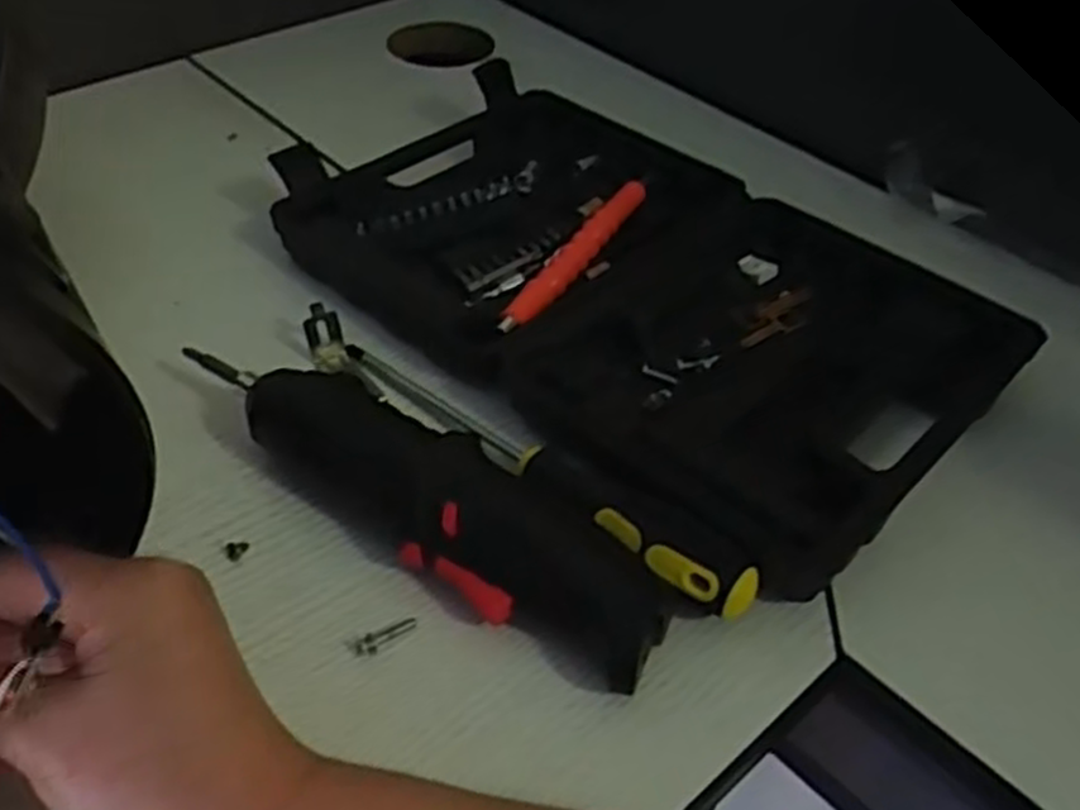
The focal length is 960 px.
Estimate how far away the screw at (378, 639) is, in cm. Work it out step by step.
Opposite edges: (352, 653), (417, 618)
Physical size: about 2.6 cm
Size in pixels = sqrt((417 - 352)^2 + (653 - 618)^2) = 74 px
Distance = focal length * physical size / size in pixels = 960 * 2.6 / 74 = 33.7 cm
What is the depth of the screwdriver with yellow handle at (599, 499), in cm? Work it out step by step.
Opposite edges: (305, 319), (754, 599)
Physical size: about 22.2 cm
Size in pixels = sqrt((754 - 305)^2 + (599 - 319)^2) = 529 px
Distance = focal length * physical size / size in pixels = 960 * 22.2 / 529 = 40.3 cm
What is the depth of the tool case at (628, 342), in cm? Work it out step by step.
Opposite edges: (290, 147), (861, 547)
Physical size: about 35.3 cm
Size in pixels = sqrt((861 - 290)^2 + (547 - 147)^2) = 697 px
Distance = focal length * physical size / size in pixels = 960 * 35.3 / 697 = 48.6 cm
